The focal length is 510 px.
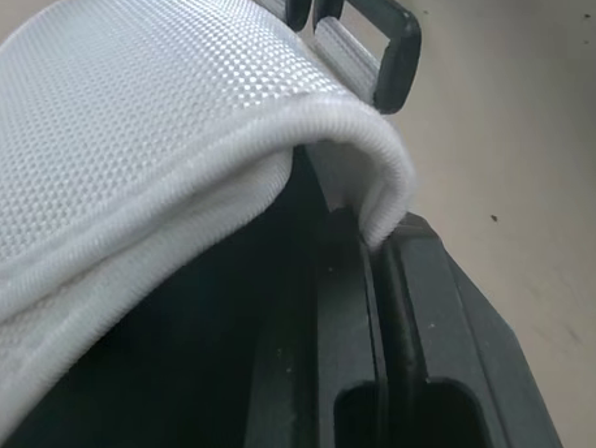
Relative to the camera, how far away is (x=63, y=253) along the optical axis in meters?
0.064

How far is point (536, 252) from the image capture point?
123 millimetres

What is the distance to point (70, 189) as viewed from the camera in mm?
67

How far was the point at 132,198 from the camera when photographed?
0.063 m

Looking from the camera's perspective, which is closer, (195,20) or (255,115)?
(255,115)

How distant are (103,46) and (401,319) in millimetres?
69

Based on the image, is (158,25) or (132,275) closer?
(132,275)

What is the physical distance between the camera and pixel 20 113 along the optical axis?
8.5cm

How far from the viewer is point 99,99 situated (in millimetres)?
77

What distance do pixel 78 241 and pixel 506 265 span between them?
0.097 m

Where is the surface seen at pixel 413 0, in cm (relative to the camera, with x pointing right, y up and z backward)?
(4.5, 8.8, -19.6)

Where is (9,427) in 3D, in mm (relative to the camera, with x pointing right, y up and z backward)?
(-36, -26, -66)

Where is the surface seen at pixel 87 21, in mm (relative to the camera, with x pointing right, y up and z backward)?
(-41, 40, -99)

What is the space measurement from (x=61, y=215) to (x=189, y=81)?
0.081 feet

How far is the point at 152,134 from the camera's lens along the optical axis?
0.067 m

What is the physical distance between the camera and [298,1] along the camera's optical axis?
13.0 cm

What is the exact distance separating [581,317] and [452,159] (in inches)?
2.15

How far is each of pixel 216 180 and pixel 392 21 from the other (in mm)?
49

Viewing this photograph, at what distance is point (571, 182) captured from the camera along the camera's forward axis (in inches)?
5.28

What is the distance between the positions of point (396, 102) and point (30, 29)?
78 mm
